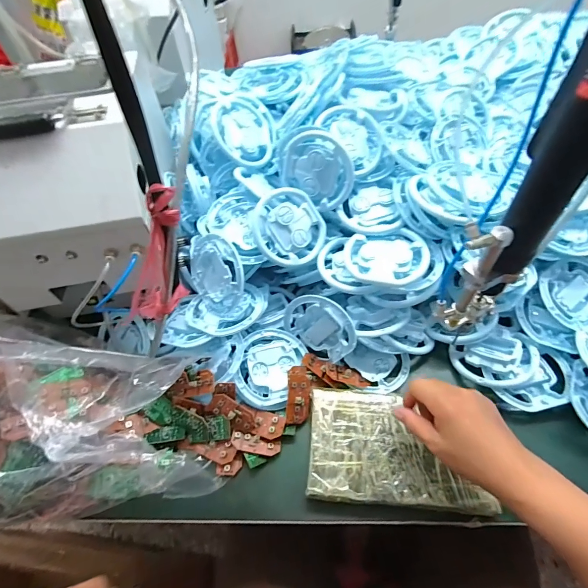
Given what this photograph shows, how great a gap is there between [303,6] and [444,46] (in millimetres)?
1380

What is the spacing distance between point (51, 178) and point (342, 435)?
1.452 feet

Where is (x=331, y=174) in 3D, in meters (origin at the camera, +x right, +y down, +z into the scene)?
(0.051, -0.161, 0.468)

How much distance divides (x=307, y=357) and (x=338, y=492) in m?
0.16

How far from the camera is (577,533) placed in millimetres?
261

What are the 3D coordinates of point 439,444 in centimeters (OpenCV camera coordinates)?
(13.7, 14.2, 32.6)

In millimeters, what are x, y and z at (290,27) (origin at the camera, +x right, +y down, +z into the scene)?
(-19, -1337, 1739)

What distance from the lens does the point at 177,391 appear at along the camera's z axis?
1.447 ft

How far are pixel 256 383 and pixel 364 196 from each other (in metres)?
0.30

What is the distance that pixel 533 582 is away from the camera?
17.54 inches

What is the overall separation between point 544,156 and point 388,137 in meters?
0.28

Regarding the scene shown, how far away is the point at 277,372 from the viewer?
467 millimetres

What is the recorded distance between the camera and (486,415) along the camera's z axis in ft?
1.04

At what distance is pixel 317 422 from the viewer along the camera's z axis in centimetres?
42.3

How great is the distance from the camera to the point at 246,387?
1.452 feet

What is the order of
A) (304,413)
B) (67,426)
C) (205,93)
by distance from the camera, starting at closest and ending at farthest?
(67,426)
(304,413)
(205,93)

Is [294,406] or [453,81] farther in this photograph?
[453,81]

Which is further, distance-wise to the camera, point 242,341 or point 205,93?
point 205,93

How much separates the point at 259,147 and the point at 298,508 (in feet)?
1.63

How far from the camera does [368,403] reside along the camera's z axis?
435 millimetres

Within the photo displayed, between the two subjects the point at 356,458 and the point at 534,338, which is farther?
the point at 534,338

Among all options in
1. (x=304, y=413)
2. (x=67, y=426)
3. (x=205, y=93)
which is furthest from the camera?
(x=205, y=93)

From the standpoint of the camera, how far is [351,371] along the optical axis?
46.9 centimetres
